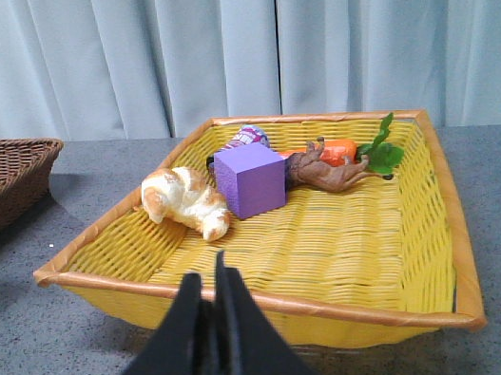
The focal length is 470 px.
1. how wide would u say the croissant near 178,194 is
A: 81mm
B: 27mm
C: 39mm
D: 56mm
D
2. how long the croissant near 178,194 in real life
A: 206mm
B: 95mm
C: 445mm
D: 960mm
B
